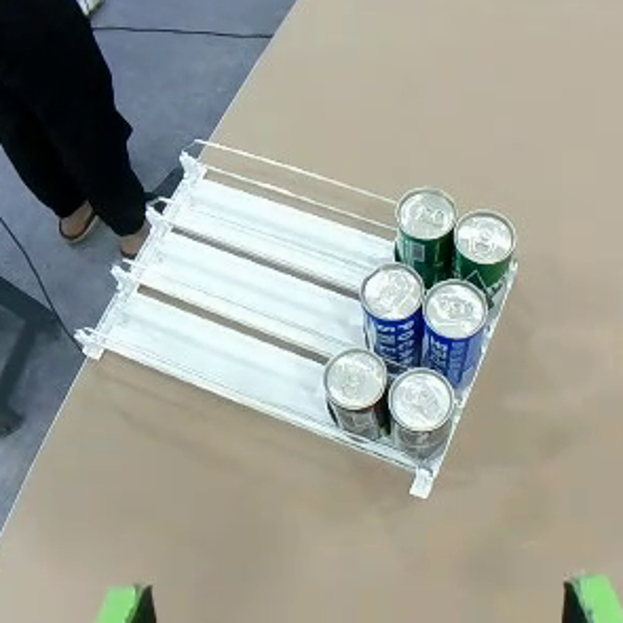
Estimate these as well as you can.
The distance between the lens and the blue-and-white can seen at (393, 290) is 0.606 meters.
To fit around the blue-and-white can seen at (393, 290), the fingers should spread 0.044 meters.
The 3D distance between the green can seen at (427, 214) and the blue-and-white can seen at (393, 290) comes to 0.077 meters.
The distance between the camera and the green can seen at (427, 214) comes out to 0.630 meters.
